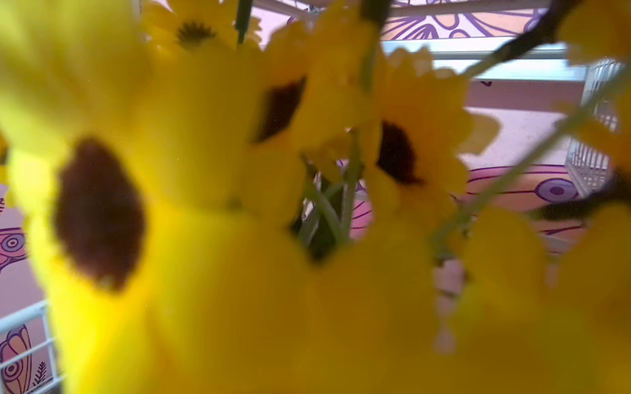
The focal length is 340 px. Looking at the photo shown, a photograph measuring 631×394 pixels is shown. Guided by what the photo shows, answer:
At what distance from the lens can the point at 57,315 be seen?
5.0 cm

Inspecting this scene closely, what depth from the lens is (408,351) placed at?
50mm

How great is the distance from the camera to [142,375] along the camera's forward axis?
0.046m

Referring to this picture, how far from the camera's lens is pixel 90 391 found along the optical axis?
0.047 m

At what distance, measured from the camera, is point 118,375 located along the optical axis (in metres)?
0.046

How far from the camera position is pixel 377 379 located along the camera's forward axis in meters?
0.049

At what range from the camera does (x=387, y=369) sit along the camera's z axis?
4.9cm
